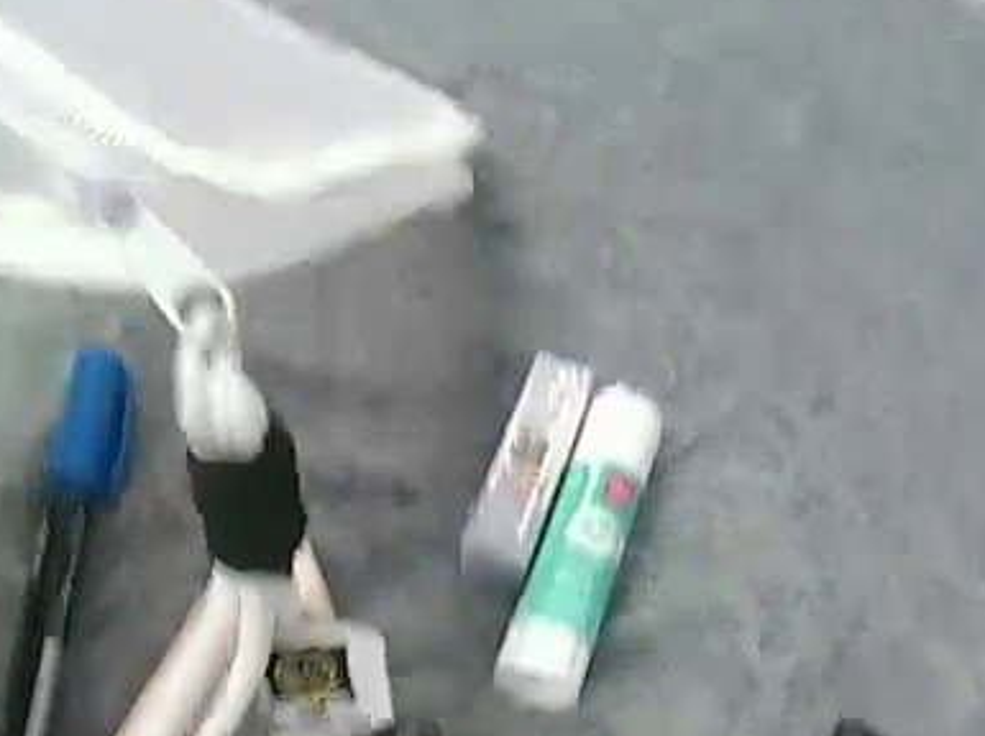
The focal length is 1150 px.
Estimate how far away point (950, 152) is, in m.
0.39
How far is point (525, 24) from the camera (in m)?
0.40
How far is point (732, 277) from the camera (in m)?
0.35
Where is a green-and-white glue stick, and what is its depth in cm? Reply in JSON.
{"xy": [561, 604], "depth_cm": 26.9}
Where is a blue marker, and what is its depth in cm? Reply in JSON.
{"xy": [85, 474], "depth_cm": 27.7}
